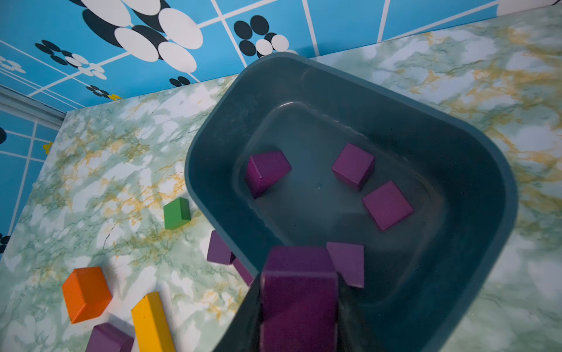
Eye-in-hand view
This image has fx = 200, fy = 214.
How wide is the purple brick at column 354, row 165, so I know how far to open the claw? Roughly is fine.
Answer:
It's about 3cm across.
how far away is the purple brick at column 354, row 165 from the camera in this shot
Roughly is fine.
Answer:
The purple brick at column 354, row 165 sits about 18cm away.
